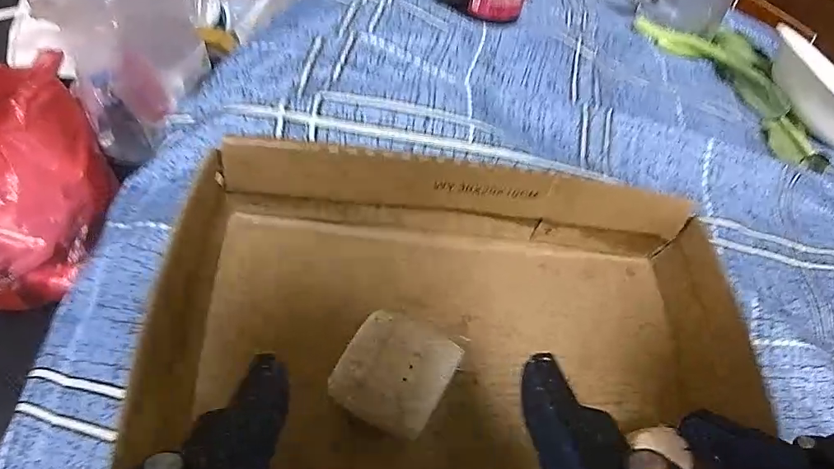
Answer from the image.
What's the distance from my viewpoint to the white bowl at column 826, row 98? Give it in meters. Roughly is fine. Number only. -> 0.31
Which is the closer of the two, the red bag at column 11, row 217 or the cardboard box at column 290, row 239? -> cardboard box
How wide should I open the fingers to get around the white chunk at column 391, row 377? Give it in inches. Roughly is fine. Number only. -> 1
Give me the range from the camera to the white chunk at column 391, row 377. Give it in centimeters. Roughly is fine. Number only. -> 14
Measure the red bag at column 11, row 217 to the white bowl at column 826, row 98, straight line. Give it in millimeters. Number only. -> 764
